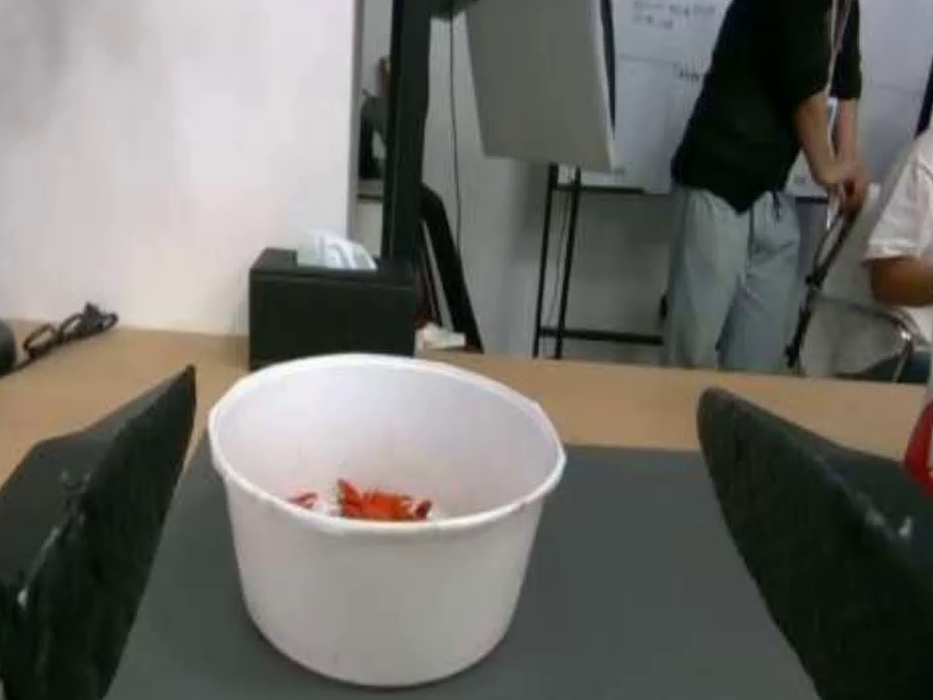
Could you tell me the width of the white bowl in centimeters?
The white bowl has a width of 18.2 cm.
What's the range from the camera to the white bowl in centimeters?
In this image, the depth of the white bowl is roughly 32.6 cm.
